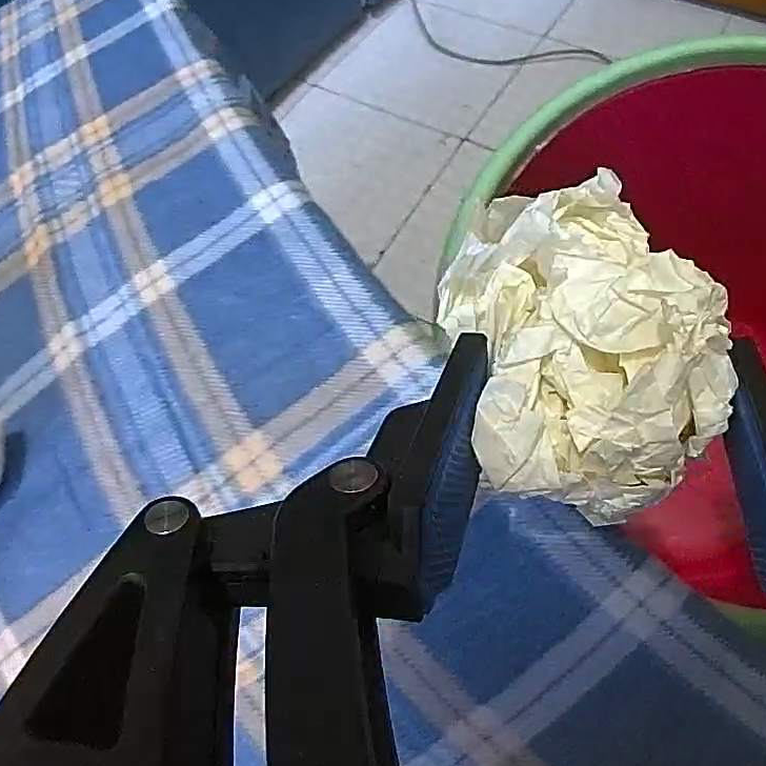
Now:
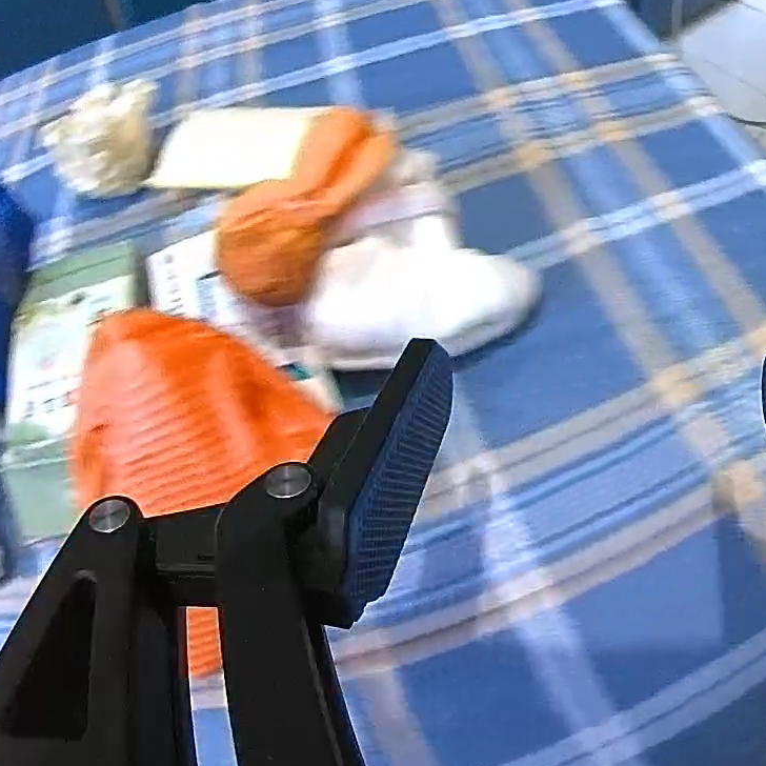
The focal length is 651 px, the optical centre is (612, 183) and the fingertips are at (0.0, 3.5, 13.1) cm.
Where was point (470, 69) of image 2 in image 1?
[9, 146]
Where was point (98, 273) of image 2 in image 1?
out of view
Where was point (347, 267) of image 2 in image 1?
out of view
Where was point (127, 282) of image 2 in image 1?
out of view
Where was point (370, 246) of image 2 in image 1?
out of view
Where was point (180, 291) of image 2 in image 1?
out of view
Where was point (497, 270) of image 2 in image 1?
out of view
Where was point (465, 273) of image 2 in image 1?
out of view
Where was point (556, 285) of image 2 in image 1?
[40, 418]
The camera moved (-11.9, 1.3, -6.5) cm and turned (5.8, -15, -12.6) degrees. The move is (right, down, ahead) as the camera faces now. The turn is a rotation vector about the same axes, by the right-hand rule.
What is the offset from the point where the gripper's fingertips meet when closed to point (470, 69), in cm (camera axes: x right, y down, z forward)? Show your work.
Same point in image 1: (9, 146)
Lens distortion: too large to triangulate
Estimated depth ≈ 30.7 cm
Right of the camera ≈ -6.9 cm
Down from the camera ≈ -5.5 cm
From the fingertips = (right, down, depth) - fingertips = (-6.9, -5.5, 30.7) - (0.0, 3.5, 13.1) = (-6.9, -9.0, 17.6) cm
Is that point where the fingertips would close? no
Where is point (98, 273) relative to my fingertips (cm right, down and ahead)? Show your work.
Same point in image 1: out of view, so can't triangulate
Estimated depth ≈ 17.3 cm
Right of the camera ≈ -18.0 cm
Down from the camera ≈ 3.1 cm
From the fingertips = (right, down, depth) - fingertips = (-18.0, 3.1, 17.3) - (0.0, 3.5, 13.1) = (-18.0, -0.4, 4.2) cm
Is that point where the fingertips would close? no
